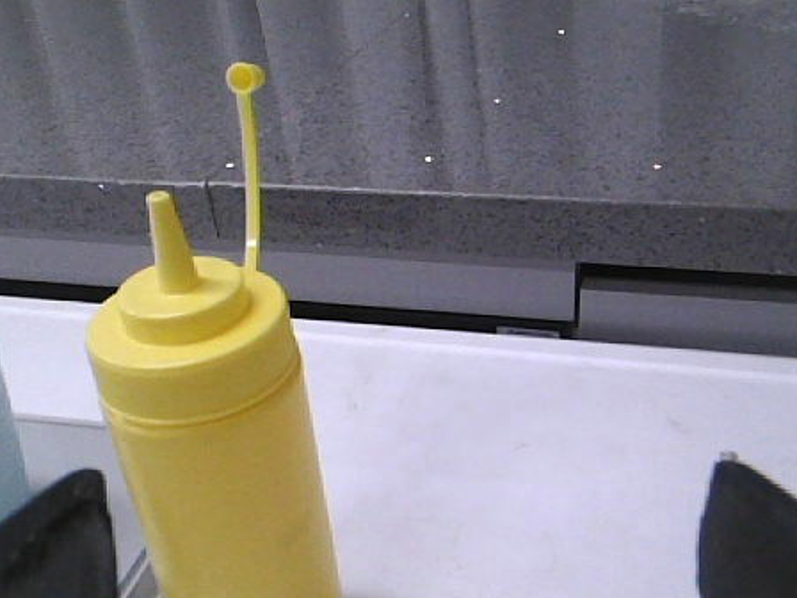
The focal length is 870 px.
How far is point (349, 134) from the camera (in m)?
0.59
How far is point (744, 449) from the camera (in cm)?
43.7
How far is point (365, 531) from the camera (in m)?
0.41
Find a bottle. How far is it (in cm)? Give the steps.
Location: (225, 493)
Opposite edges: (108, 416), (305, 386)
Apparent size = sqrt((305 - 108)^2 + (416 - 386)^2) = 199 px
Actual size ≈ 5.8 cm
Distance = focal length * actual size / apparent size = 870 * 5.8 / 199 = 25.4 cm
